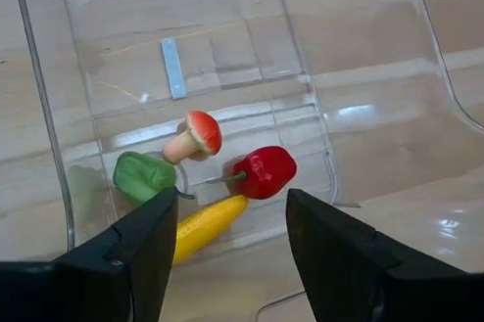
### Along the hand's up/down axis, how far is the yellow pepper @ column 201, row 227 from the gripper's pointing line?
down by 4.7 centimetres

### Tell me which way, left or right, the TCP should go for the mushroom.
left

### how much further forward from the jaw tips to the yellow pepper @ column 201, row 227
5.9 centimetres

